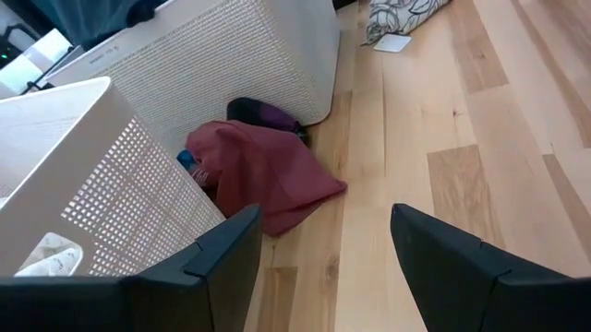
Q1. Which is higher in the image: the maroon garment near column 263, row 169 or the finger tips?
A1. The maroon garment near column 263, row 169

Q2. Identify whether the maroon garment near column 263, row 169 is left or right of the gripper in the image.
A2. Left

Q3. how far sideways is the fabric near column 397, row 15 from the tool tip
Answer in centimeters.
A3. 13.6 centimeters right

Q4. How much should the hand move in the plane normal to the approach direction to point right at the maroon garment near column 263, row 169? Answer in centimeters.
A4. 4.8 centimeters left, then 5.5 centimeters down

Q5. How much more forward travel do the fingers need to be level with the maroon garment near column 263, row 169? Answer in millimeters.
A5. 204 millimeters

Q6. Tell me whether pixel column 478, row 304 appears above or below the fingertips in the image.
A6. Below

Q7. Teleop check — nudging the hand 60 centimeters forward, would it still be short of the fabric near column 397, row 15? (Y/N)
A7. N

